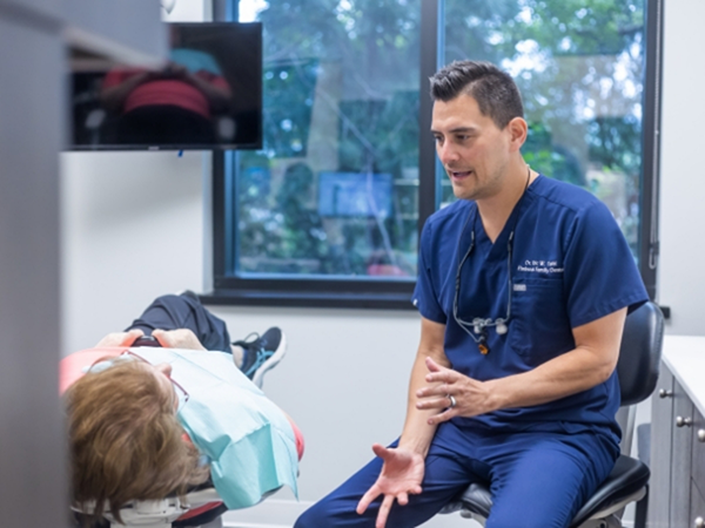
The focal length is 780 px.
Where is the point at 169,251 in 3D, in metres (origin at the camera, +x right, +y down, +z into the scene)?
(-0.62, -0.04, 2.66)

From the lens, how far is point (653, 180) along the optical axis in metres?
2.44

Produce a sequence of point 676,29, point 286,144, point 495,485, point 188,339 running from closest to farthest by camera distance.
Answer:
point 495,485 < point 188,339 < point 676,29 < point 286,144

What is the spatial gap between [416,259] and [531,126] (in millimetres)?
590

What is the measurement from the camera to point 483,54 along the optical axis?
103 inches

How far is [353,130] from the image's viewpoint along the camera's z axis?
2723mm

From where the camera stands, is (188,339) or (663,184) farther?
(663,184)

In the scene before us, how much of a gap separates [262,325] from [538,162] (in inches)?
42.3

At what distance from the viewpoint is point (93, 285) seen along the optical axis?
2713mm

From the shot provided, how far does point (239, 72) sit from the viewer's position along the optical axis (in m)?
2.48

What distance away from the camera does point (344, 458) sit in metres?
2.60

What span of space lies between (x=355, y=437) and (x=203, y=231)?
0.86 meters

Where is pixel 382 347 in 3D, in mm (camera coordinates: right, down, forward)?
(98, 275, 2561)

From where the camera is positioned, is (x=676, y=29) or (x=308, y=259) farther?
(x=308, y=259)

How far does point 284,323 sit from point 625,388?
1263 millimetres

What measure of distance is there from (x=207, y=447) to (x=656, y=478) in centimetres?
123

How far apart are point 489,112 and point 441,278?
37cm

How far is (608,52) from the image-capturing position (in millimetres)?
2543

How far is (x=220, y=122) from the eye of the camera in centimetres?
250

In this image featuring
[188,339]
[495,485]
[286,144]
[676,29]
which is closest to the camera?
[495,485]

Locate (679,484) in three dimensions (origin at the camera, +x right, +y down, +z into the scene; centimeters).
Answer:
(70, 47, 167)

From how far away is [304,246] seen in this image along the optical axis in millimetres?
2791
